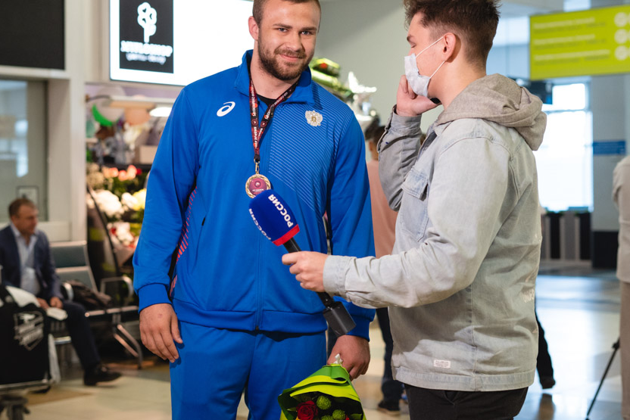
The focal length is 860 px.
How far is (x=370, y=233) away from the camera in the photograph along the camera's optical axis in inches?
96.5

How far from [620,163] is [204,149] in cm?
353

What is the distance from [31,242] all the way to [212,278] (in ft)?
15.9

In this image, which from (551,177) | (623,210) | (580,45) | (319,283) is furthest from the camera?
(551,177)

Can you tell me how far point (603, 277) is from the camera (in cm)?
1473

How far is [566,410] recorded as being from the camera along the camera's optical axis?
5623 mm

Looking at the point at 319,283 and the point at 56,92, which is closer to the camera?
the point at 319,283

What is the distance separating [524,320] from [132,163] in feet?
21.6

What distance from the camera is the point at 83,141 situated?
7.77 meters

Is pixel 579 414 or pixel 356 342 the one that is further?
pixel 579 414

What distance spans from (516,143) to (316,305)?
2.48 ft

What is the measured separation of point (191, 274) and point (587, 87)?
17.6m

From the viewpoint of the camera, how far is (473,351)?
6.06 ft

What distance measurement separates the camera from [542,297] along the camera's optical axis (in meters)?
12.0

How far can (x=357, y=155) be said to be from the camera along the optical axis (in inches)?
96.9

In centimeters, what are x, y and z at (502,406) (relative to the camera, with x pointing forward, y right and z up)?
(189, 41, -43)

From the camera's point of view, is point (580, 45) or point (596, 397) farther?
point (580, 45)

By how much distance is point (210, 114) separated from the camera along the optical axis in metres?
2.36

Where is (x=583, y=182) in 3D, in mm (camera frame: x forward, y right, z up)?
(18441, 5781, 603)

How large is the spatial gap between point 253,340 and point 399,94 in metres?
0.75

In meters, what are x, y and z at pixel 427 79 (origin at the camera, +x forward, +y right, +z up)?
(1.98, 0.26, 0.30)

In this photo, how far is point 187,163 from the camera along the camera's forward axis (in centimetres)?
236

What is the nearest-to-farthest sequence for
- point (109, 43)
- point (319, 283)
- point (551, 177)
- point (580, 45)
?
point (319, 283) < point (109, 43) < point (580, 45) < point (551, 177)
